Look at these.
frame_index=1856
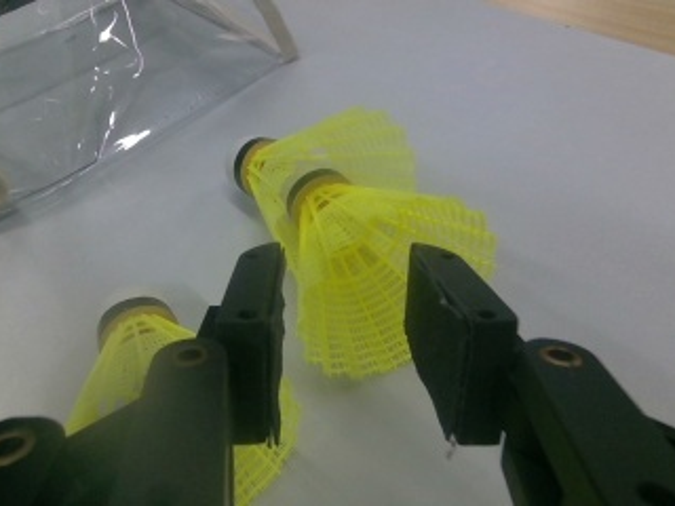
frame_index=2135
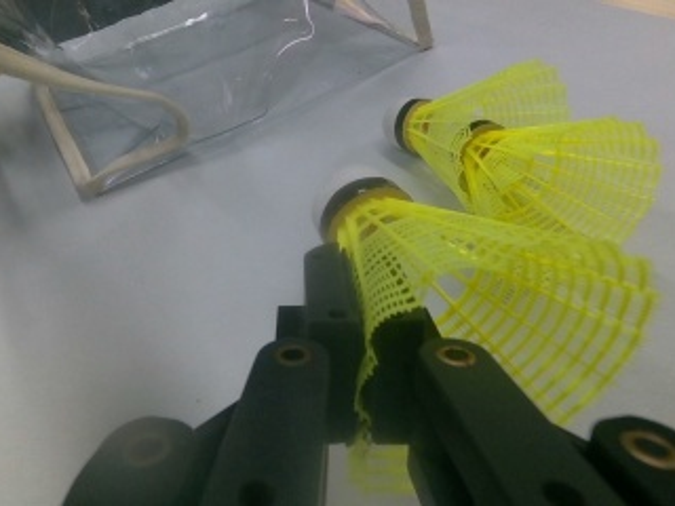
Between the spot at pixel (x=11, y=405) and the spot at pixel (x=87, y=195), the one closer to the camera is the spot at pixel (x=11, y=405).
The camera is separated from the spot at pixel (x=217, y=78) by 32.3 centimetres.
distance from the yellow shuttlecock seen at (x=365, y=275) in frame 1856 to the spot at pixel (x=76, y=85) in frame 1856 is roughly 24.7 centimetres
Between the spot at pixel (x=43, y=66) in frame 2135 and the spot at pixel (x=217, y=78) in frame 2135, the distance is 16.2 centimetres.
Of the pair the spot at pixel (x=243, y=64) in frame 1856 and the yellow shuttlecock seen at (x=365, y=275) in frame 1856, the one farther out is the spot at pixel (x=243, y=64) in frame 1856.
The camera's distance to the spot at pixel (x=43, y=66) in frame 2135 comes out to 17.3 centimetres.
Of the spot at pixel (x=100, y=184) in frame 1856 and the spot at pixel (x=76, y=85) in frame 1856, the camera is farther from the spot at pixel (x=76, y=85) in frame 1856.
